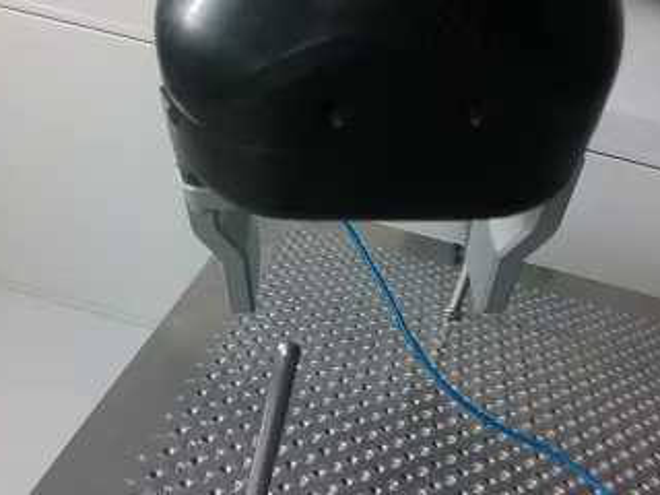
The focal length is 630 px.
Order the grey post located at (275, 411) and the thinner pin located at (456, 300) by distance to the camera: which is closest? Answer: The grey post is in front.
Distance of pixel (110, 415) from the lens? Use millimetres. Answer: Roughly 433 mm.
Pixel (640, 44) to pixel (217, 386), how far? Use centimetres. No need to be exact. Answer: Around 111 cm, point to point.
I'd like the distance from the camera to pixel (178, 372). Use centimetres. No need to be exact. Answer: Looks like 48 cm.
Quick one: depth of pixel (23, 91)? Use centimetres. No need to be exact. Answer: About 130 cm from the camera.
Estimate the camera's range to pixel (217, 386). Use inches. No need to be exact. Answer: It's about 19 in away.
